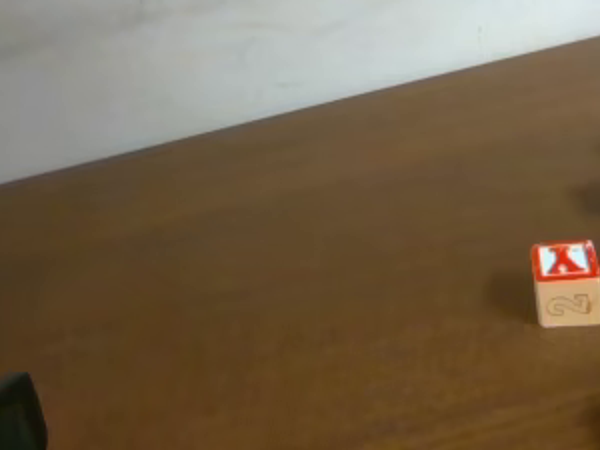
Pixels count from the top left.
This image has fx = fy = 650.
Which of these is closer to the viewer: the surface at x=197, y=201 or the surface at x=367, y=203? surface at x=367, y=203
The surface at x=289, y=75 to the surface at x=275, y=301, how far in inches? 11.1
i need the depth for the surface at x=307, y=85
Use inches. 24.4
